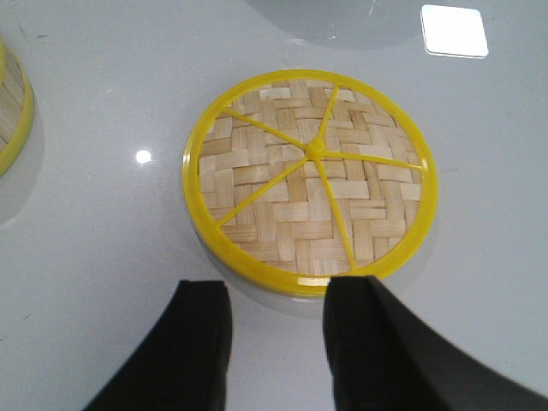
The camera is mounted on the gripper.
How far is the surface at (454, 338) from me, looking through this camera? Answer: ~33.3 centimeters
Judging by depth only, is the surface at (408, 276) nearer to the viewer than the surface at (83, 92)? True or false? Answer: true
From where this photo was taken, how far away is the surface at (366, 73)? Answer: ~44.7 centimeters
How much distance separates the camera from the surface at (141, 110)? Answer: ~40.6 centimeters
